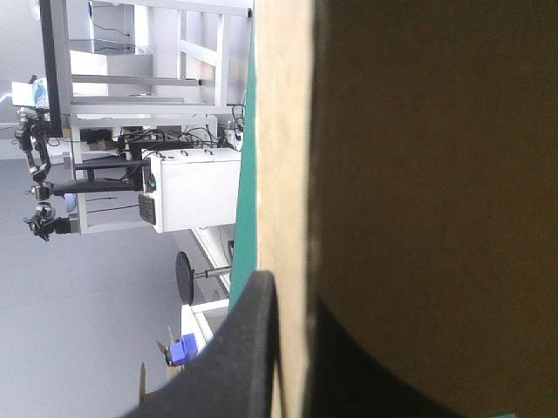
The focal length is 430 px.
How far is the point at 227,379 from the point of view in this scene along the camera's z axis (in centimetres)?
6.9

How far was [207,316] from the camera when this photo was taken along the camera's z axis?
7.895 ft

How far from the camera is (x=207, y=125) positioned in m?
3.096

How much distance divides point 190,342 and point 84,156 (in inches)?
60.74

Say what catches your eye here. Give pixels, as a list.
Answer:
- box (283, 131)

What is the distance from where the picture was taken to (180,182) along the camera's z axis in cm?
286.8

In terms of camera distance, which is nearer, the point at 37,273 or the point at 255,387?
the point at 255,387

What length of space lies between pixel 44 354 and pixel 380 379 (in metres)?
3.708

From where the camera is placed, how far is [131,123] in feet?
9.695

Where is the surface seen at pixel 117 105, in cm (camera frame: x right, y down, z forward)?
(-108.1, -55.4, 294.8)

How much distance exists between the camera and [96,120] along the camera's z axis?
290.6 cm

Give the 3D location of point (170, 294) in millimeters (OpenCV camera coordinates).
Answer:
(-933, 952, 3811)

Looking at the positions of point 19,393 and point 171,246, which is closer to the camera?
point 19,393

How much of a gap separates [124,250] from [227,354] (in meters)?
4.360

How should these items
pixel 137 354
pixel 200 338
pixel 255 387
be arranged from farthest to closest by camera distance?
pixel 137 354
pixel 200 338
pixel 255 387

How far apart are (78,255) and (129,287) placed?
0.607m

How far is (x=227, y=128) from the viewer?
10.227ft

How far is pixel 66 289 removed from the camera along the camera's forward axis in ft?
11.943
